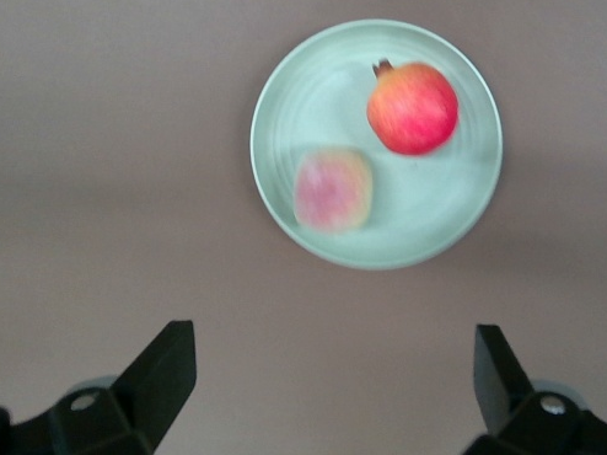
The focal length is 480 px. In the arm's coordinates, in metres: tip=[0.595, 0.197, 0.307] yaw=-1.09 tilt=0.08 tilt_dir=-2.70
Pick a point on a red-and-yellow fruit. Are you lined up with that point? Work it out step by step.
Red-and-yellow fruit: at (412, 105)
Where the gripper would land: (355, 178)
Offset right in the picture: about 0.047 m
Offset up in the picture: about 0.061 m
Picture right, in the arm's axes = (cos(yaw), sin(yaw)) = (cos(-1.09), sin(-1.09)) = (0.462, -0.887)
Picture up, in the arm's axes = (-sin(yaw), cos(yaw)) = (0.887, 0.462)
Move = offset right * picture right + offset up * picture up = 0.047 * (0.462, -0.887) + 0.061 * (0.887, 0.462) = (0.076, -0.014) m
Target = tip + move = (0.595, 0.197) + (0.076, -0.014) = (0.671, 0.183) m
Distance to move = sqrt(0.076^2 + (-0.014)^2) = 0.077 m
Lined up (within 0.02 m)? 0.077 >= 0.02, so no
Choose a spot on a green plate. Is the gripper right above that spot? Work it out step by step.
Green plate: at (431, 197)
Where the gripper would land: (355, 178)
Offset right in the picture: about 0.071 m
Offset up in the picture: about -0.032 m
Picture right, in the arm's axes = (cos(yaw), sin(yaw)) = (cos(-1.09), sin(-1.09)) = (0.462, -0.887)
Picture up, in the arm's axes = (-sin(yaw), cos(yaw)) = (0.887, 0.462)
Move = offset right * picture right + offset up * picture up = 0.071 * (0.462, -0.887) + (-0.032) * (0.887, 0.462) = (0.004, -0.078) m
Target = tip + move = (0.595, 0.197) + (0.004, -0.078) = (0.599, 0.119) m
Distance to move = sqrt(0.004^2 + (-0.078)^2) = 0.078 m
Lined up (within 0.02 m)? 0.078 >= 0.02, so no
